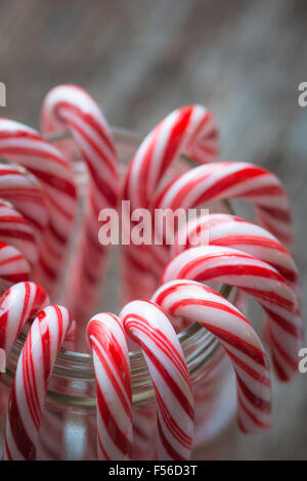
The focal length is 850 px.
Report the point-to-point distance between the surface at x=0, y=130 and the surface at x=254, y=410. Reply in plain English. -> My estimate is 11.6 cm.
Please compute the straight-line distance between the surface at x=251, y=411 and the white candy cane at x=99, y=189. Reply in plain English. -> Straight line: 8.7 cm.
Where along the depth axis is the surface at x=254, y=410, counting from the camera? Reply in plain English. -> Approximately 25.1 cm.
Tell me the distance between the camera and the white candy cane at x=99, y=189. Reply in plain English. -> It's roughly 28.0 cm from the lens.
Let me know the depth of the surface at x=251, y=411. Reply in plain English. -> Roughly 25.2 cm.
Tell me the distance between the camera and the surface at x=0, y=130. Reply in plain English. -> It's about 26.3 cm away.
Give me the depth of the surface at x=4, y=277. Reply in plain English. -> Maybe 24.7 cm.
